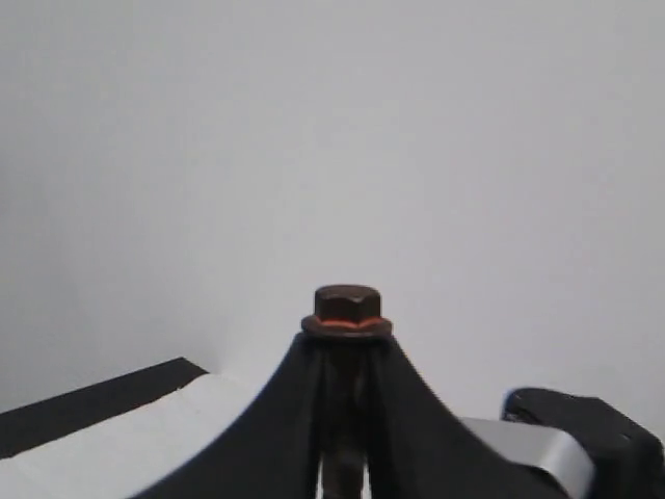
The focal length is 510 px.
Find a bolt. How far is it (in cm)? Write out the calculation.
Position in the image: (347, 311)
Opposite edges: (314, 304), (380, 304)
Apparent span = 380 − 314 = 66 px
Actual span ≈ 1.4 cm
Depth = focal length × actual span ÷ apparent span = 510 × 1.4 ÷ 66 = 10.8 cm
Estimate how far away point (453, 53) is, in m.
0.637
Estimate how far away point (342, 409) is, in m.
0.104
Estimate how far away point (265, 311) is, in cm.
80.8
